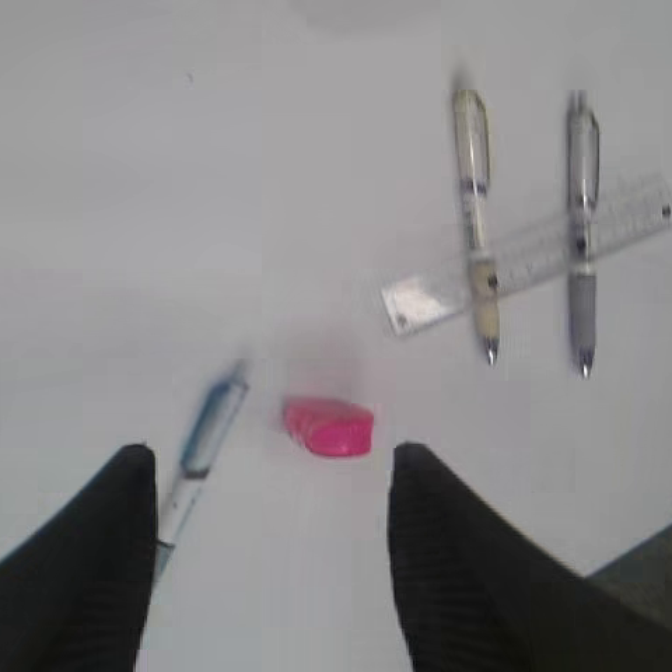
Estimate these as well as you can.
(1) How much further along its pointing direction must the tool tip go to reach the level of the blue-grey pen near (584, 132)?
Solution: about 24.5 centimeters
(2) Relative to my fingertips, how far to the side is the blue-grey pen near (584, 132)?
Solution: right 15.2 centimeters
(3) on the wrist cam picture how far up or down is the blue-grey pen near (584, 132) from where the fingers aim
Solution: up 3.3 centimeters
